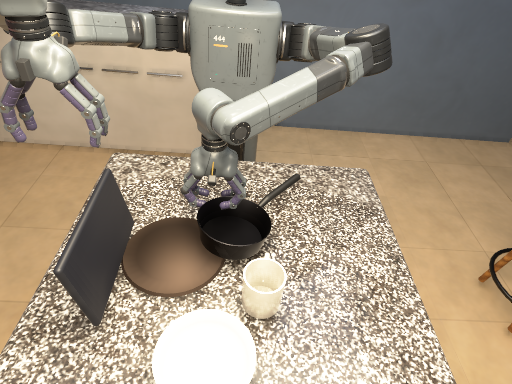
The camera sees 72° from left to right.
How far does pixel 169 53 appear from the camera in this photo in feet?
7.590

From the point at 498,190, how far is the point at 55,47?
3.172 m

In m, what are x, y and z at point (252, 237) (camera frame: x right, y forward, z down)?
(-0.009, 0.879, 0.114)

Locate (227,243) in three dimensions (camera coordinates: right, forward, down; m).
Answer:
(-0.069, 0.847, 0.124)

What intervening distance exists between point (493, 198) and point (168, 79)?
2.589m

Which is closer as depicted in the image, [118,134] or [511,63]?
[118,134]

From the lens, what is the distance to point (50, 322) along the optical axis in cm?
67.7

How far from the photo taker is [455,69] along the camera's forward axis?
9.693ft

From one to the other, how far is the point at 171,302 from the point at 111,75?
6.988ft

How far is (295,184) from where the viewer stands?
1.072m

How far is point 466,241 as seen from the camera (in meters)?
2.316

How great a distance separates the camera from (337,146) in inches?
122.16

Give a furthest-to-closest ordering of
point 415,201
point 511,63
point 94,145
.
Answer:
1. point 511,63
2. point 415,201
3. point 94,145

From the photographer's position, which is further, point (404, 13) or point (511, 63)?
point (511, 63)

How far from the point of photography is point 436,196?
2664 millimetres

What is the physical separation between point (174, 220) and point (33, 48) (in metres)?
0.478

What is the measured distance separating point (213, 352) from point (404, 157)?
2831 millimetres

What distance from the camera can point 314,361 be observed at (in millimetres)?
661

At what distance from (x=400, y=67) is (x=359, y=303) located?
8.904ft

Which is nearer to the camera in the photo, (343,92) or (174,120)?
(174,120)

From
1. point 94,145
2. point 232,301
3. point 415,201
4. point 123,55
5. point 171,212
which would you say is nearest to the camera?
point 94,145

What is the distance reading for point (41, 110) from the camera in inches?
101.32

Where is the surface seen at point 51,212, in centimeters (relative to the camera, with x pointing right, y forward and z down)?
(-129.0, 221.1, 12.9)
